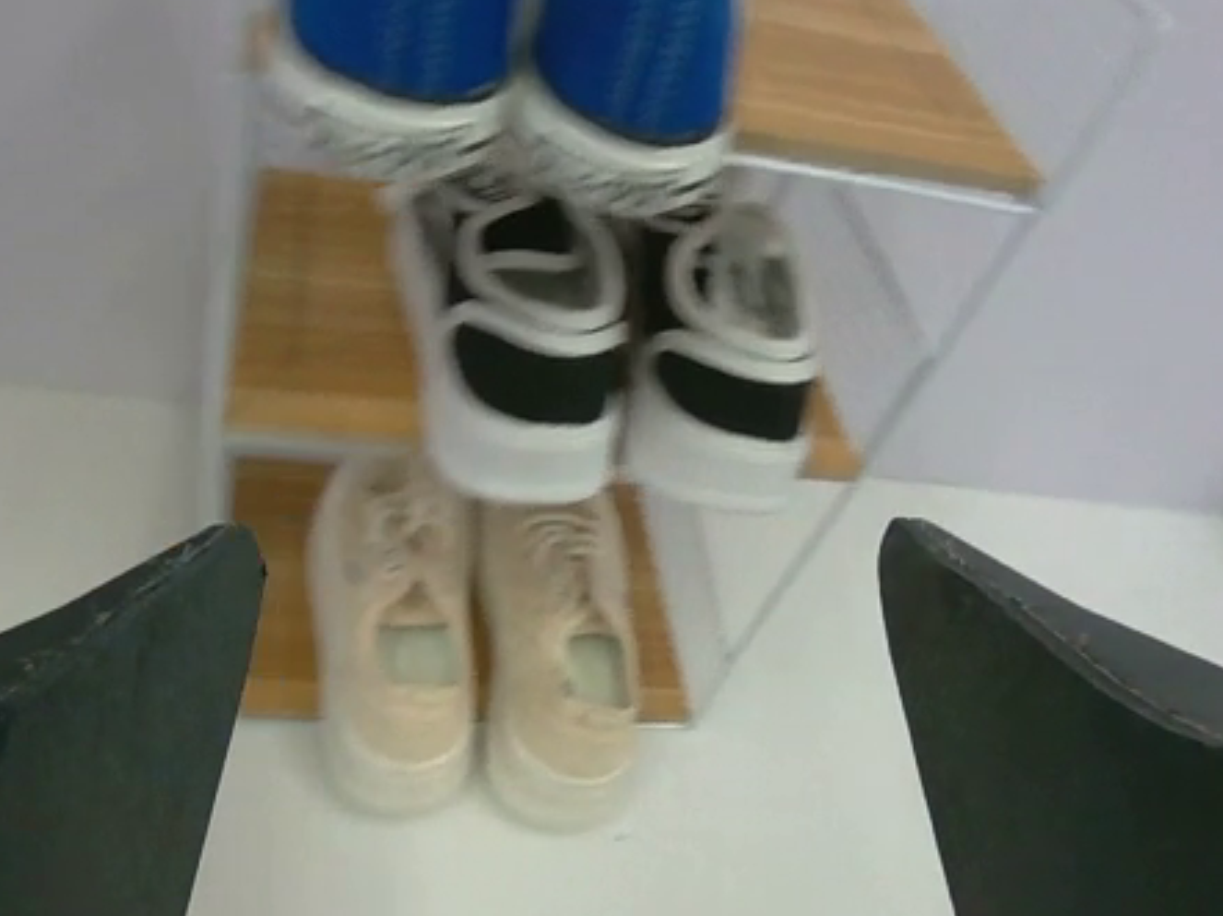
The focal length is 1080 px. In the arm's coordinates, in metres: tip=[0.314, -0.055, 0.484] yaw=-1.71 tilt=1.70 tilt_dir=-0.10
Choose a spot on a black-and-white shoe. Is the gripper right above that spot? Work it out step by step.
Black-and-white shoe: pixel (510, 278)
Going straight down, the gripper lands: below the picture
Offset right in the picture ≈ 0.007 m
Offset up in the picture ≈ 0.245 m
Picture right, in the arm's axes = (cos(yaw), sin(yaw)) = (cos(-1.71), sin(-1.71)) = (-0.139, -0.990)
Picture up, in the arm's axes = (-sin(yaw), cos(yaw)) = (0.990, -0.139)
Move = offset right · picture right + offset up · picture up = 0.007 · (-0.139, -0.990) + 0.245 · (0.990, -0.139) = (0.242, -0.041) m
Target = tip + move = (0.314, -0.055) + (0.242, -0.041) = (0.556, -0.096) m
Length of the move = √(0.242² + (-0.041)²) = 0.245 m
Lined up (within 0.02 m)? 0.245 ≥ 0.02, so no
